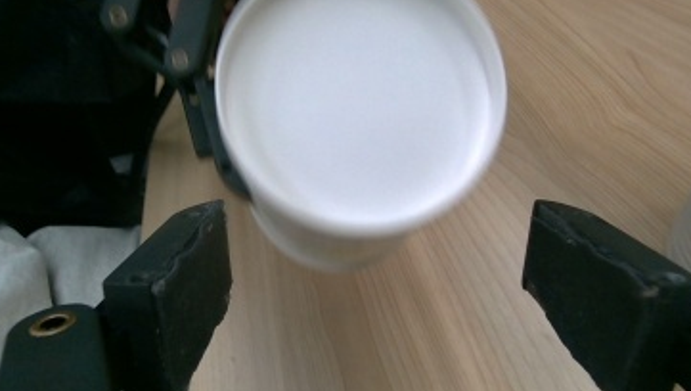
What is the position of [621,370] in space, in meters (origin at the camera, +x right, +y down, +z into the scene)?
(0.045, 0.028, 0.067)

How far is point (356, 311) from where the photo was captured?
0.213m

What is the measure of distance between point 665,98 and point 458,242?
0.487 ft

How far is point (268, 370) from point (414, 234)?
4.11 inches

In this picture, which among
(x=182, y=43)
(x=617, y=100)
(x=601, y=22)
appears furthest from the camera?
(x=601, y=22)

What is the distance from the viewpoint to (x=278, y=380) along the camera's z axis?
202mm

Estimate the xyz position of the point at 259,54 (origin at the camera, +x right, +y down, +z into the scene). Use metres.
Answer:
(-0.020, -0.032, 0.095)

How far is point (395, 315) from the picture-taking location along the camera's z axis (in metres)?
0.205

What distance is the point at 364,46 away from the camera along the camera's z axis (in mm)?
96

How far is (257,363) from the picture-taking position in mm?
211

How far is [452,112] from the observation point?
0.317ft

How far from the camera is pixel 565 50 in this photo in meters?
0.289

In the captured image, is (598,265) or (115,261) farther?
(115,261)

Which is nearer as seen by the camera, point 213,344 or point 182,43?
point 182,43

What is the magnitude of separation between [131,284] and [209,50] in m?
0.094

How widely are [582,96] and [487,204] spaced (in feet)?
0.326

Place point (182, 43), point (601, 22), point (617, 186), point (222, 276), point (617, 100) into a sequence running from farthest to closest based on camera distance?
point (601, 22)
point (617, 100)
point (617, 186)
point (182, 43)
point (222, 276)

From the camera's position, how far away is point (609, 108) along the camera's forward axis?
0.809 feet

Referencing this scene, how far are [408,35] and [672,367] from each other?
0.261 ft

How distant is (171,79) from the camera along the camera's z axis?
136mm

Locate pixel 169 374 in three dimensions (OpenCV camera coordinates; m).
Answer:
(-0.029, 0.029, 0.067)

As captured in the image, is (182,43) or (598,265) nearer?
(598,265)

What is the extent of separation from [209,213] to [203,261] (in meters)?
0.012
